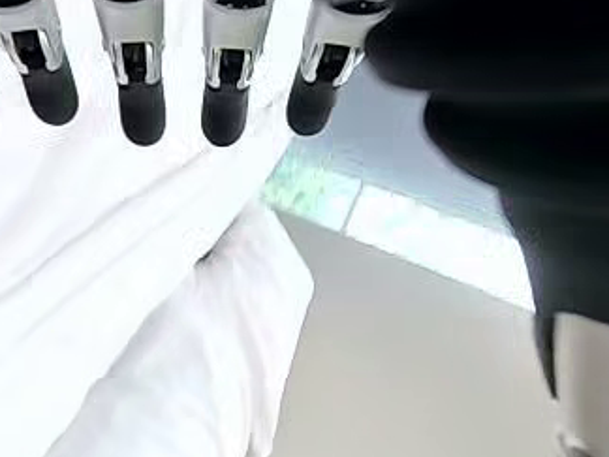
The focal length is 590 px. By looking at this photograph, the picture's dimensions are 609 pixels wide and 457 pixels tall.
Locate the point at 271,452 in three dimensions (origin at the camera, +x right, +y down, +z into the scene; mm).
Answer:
(-50, 338, 873)

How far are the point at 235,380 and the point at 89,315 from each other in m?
0.321

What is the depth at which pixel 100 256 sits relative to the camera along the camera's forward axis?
0.535 m

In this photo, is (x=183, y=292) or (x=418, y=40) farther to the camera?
(x=183, y=292)

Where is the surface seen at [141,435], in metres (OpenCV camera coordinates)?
(-0.188, 0.241, 0.653)

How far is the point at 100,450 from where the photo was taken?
1.995ft

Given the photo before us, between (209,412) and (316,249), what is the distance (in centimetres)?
55.3

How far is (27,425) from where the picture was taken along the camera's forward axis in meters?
0.485

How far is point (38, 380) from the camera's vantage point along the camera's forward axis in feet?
1.553

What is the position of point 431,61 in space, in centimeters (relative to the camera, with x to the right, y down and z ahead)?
(1.4, -1.8, 6.9)

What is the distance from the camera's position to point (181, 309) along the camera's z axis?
82.2 cm

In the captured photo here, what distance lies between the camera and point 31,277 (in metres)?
0.430

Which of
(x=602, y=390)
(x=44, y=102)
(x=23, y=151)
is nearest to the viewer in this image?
(x=602, y=390)

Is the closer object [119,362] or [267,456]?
[119,362]

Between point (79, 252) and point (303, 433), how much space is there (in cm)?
55.1

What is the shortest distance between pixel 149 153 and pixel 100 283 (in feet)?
0.460

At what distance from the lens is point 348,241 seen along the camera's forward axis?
4.201 ft

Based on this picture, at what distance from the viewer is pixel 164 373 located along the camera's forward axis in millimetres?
731

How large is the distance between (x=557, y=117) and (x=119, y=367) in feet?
2.300

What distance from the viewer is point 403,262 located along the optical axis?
1.280 m

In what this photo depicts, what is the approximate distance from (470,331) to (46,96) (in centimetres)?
113.4

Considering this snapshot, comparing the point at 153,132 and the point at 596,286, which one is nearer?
the point at 596,286

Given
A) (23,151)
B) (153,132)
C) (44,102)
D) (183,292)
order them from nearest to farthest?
(44,102) < (153,132) < (23,151) < (183,292)
